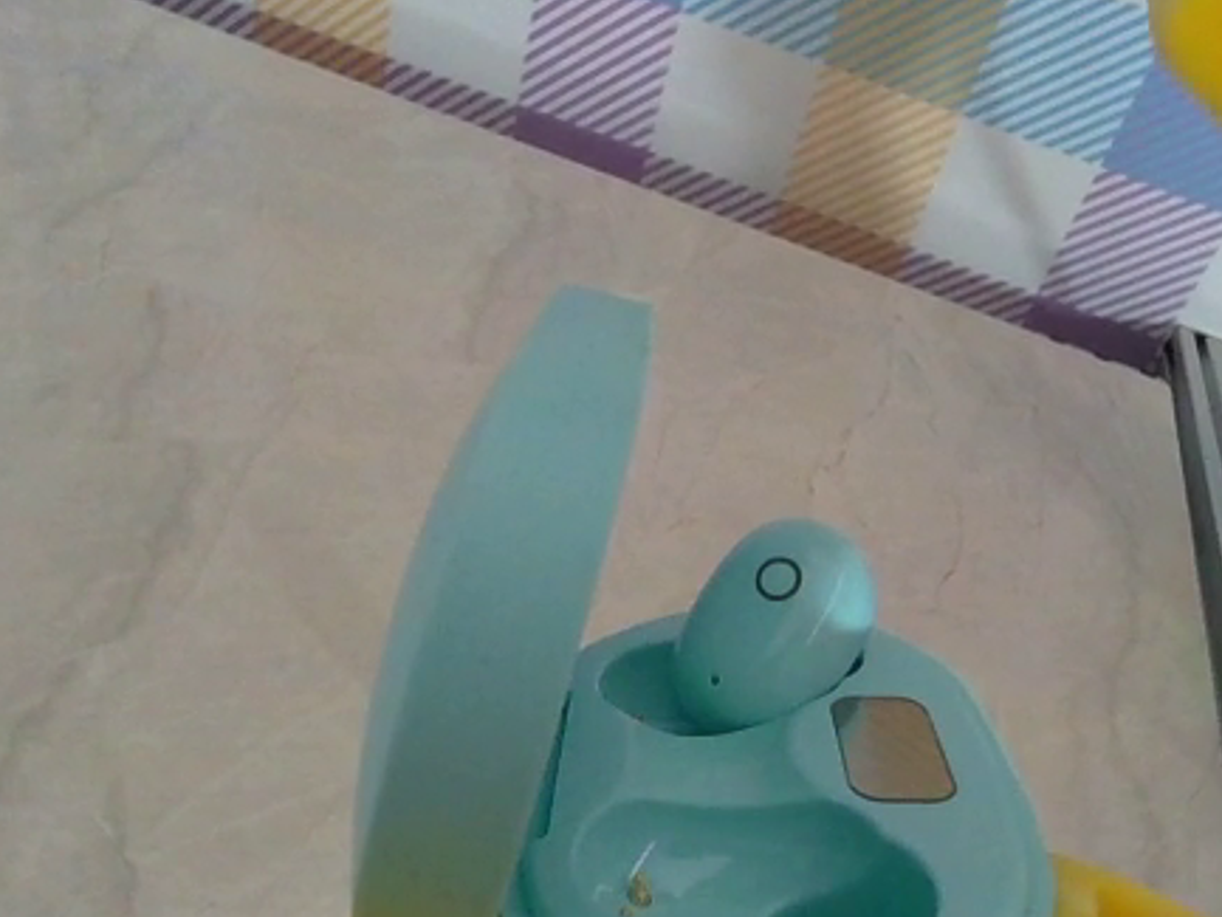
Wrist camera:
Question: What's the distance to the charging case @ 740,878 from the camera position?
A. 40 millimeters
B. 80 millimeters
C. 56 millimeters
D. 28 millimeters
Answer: B

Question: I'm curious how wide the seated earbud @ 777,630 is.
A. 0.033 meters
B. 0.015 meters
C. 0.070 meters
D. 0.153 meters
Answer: B

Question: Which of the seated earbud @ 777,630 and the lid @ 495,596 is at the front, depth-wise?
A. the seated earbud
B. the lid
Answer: B

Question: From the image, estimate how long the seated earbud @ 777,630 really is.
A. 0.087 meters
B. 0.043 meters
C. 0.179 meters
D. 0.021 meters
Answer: D

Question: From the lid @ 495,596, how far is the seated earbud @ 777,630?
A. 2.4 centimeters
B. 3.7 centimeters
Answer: B

